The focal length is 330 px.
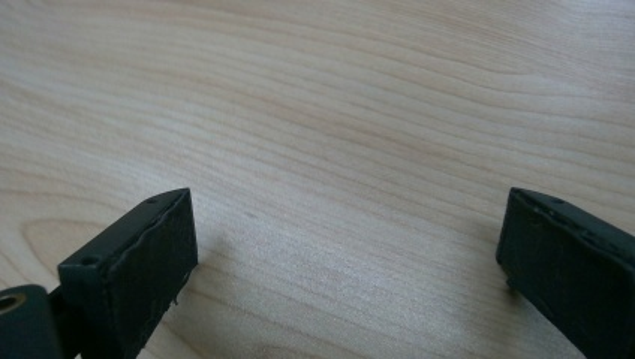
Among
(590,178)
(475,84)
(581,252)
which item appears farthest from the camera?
(475,84)

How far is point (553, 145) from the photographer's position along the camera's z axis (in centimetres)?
11.5

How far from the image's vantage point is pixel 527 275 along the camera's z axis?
0.078 metres

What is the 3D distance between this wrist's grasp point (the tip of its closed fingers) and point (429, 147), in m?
0.037

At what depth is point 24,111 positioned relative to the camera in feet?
0.419

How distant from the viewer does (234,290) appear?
0.095 m

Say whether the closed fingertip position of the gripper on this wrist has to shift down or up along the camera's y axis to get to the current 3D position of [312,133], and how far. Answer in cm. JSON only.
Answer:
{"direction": "up", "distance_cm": 2.5}

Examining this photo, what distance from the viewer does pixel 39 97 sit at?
0.428ft

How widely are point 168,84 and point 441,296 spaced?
127 mm

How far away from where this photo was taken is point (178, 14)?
0.153 meters

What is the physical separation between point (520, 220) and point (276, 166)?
0.243ft

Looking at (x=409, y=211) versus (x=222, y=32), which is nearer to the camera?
(x=409, y=211)

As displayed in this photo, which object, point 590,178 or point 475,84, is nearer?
point 590,178

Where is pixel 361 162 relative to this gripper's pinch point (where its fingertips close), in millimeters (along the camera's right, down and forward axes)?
(7, -15, 2)

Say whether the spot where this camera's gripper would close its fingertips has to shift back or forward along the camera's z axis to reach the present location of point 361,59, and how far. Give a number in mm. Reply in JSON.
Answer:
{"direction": "forward", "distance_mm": 22}

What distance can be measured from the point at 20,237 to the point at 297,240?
3.54 inches

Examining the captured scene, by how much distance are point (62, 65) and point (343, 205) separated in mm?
137

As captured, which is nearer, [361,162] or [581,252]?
[581,252]

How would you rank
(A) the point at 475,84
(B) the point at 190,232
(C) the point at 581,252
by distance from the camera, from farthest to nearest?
1. (A) the point at 475,84
2. (B) the point at 190,232
3. (C) the point at 581,252

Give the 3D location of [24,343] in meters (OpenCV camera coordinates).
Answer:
(-0.041, 0.023, 0.046)

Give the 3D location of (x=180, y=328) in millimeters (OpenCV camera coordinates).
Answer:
(-39, 42, 92)

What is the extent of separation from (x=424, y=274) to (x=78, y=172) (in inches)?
4.81

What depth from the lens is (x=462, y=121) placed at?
121mm

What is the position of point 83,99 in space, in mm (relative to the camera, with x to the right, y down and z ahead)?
(-94, -33, 130)

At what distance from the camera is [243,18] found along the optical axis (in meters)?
0.150

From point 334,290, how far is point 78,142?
0.109m

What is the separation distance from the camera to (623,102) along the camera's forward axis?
0.402ft
